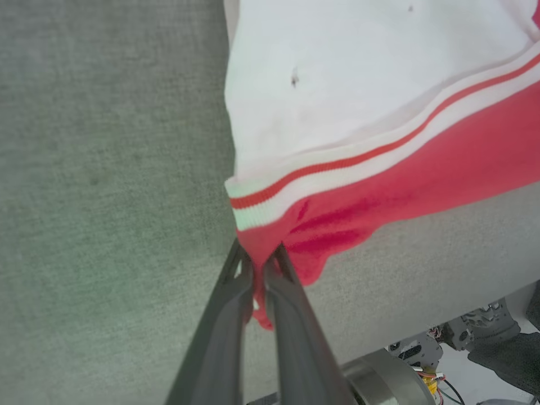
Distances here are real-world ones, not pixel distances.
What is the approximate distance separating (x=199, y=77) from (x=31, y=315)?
0.12 m

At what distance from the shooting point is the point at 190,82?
99 millimetres

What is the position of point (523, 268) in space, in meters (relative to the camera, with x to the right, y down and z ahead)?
(0.200, 0.052, 0.216)

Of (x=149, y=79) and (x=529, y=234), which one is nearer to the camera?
(x=149, y=79)

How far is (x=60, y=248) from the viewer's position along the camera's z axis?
10.4 cm

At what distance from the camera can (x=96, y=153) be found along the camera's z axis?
0.319ft

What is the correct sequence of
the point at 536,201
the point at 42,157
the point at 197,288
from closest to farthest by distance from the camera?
the point at 42,157 → the point at 197,288 → the point at 536,201

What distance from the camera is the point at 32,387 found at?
0.12m

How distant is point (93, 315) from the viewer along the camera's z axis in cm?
11.8

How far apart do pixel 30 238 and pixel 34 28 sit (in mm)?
74

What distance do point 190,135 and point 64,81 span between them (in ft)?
0.15

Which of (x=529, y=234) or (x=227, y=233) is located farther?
(x=529, y=234)

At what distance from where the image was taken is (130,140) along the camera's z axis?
99mm

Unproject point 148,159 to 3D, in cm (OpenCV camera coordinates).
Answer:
(-4.7, -1.6, 10.3)

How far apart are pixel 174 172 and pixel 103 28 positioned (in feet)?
0.18

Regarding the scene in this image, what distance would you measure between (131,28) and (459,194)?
0.587 feet

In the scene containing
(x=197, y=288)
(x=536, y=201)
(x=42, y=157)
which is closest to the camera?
(x=42, y=157)

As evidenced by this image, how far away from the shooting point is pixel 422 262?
0.558 feet

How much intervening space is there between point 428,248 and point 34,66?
0.21 m

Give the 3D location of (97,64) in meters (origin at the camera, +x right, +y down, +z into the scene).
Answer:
(-0.059, -0.047, 0.089)

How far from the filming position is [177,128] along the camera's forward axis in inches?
4.04

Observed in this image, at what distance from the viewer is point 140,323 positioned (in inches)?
4.98
